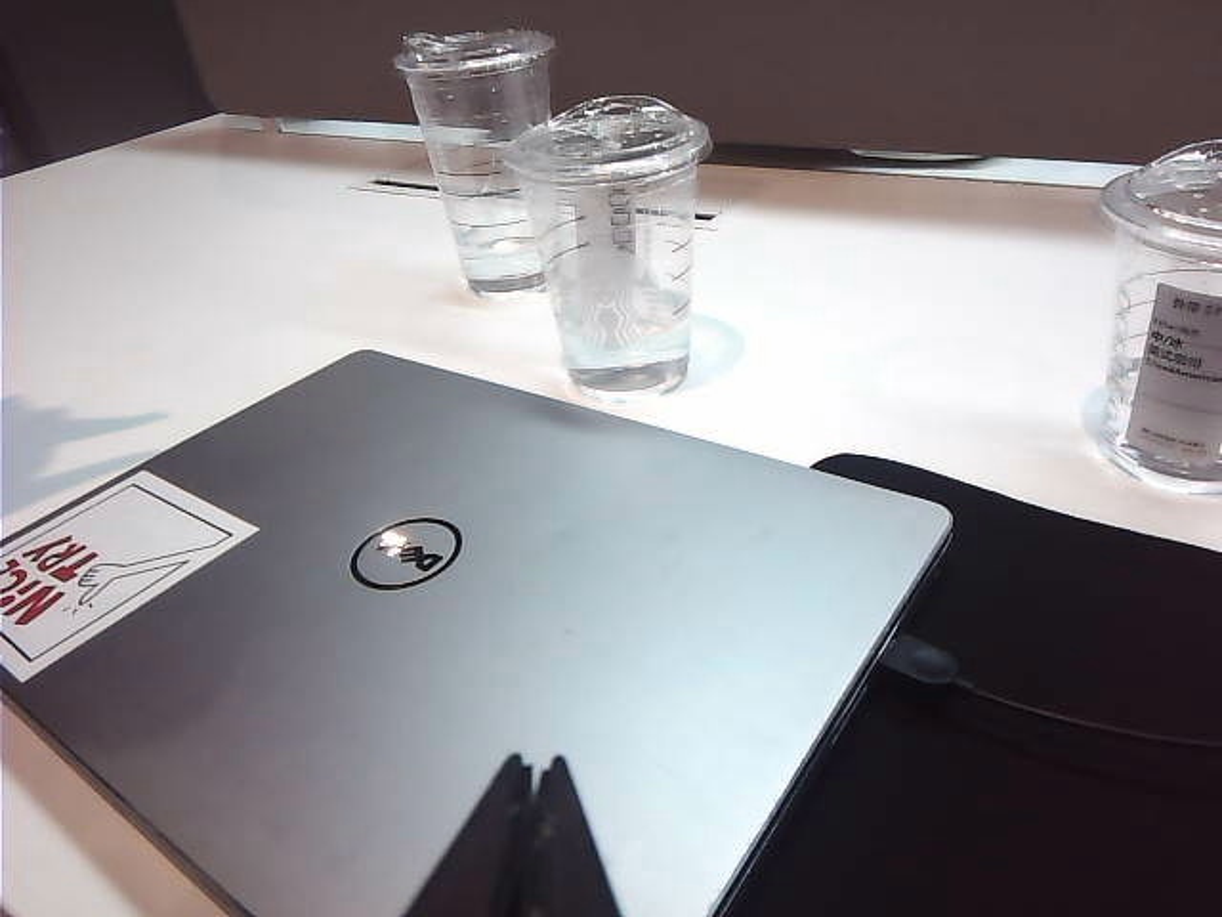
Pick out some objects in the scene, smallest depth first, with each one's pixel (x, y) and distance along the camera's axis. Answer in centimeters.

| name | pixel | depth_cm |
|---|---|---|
| black mouse pad | [930, 799] | 23.2 |
| black usb cable | [907, 656] | 25.9 |
| silver laptop | [298, 646] | 27.9 |
| clear plastic cup | [1161, 423] | 32.8 |
| clear plastic cup | [610, 184] | 36.5 |
| clear plastic cup | [472, 94] | 49.2 |

